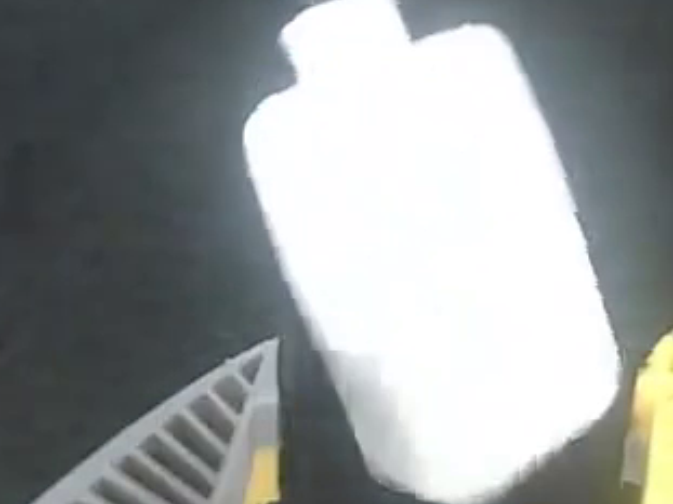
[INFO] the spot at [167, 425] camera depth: 110 millimeters
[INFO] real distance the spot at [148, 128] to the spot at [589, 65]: 51 millimeters
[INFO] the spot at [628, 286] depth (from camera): 124 millimeters
